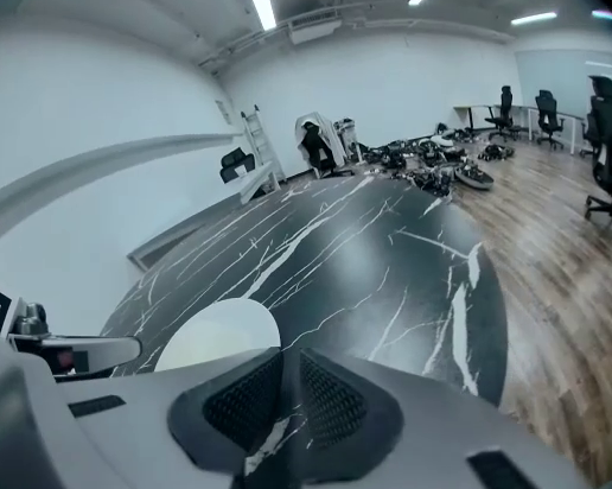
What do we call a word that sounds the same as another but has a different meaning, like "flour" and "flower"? Such a word is called a homophone.
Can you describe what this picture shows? A gripper is held over a dark table with white veins in a white-walled room, with office chairs and a pile of mostly black items on the wood-look floor behind it.
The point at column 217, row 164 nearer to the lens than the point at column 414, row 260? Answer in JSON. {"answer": false}
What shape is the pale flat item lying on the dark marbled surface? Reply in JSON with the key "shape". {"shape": "round"}
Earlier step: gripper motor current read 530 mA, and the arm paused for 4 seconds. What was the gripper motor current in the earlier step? The gripper motor current was 530 mA.
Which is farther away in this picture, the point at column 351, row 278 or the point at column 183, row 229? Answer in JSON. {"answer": "point at column 183, row 229"}
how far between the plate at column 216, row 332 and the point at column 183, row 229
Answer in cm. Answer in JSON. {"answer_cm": 87.5}
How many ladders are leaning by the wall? Just one
